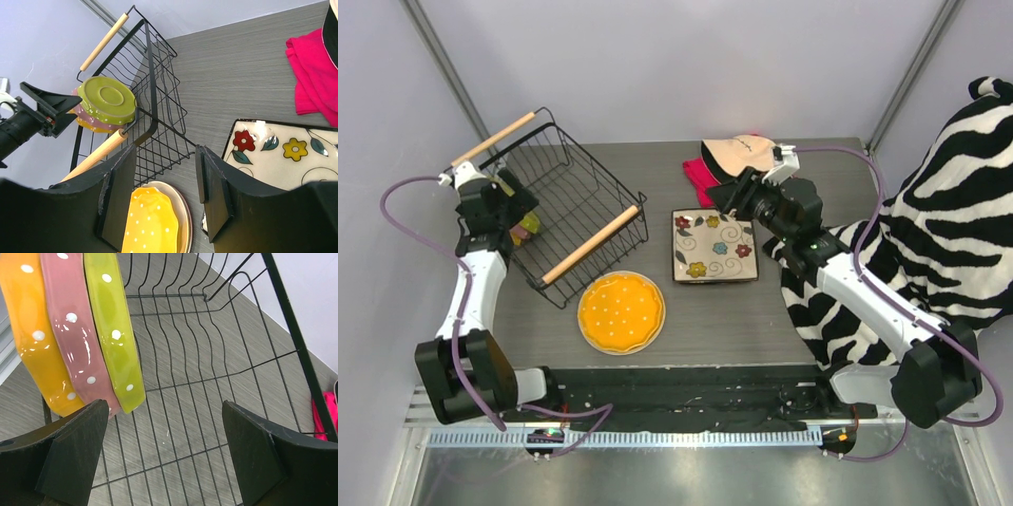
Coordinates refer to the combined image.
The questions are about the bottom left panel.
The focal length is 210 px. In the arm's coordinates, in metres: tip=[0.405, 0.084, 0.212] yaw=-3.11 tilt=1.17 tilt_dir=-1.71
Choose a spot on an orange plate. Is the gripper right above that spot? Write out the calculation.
Orange plate: at (26, 326)
Going straight down, the gripper lands at: (118, 422)
Gap right in the picture: about -0.095 m
Gap up in the picture: about 0.047 m
Picture right, in the arm's axes = (cos(yaw), sin(yaw)) = (cos(-3.11), sin(-3.11)) = (-1.000, -0.032)
Picture up, in the arm's axes = (-sin(yaw), cos(yaw)) = (0.032, -1.000)
Move = gap right * picture right + gap up * picture up = -0.095 * (-1.000, -0.032) + 0.047 * (0.032, -1.000) = (0.097, -0.044) m
Goal = tip + move = (0.405, 0.084) + (0.097, -0.044) = (0.502, 0.040) m
Length of the move = sqrt(0.097^2 + (-0.044)^2) = 0.107 m
Lined up (within 0.02 m)? 0.107 >= 0.02, so no
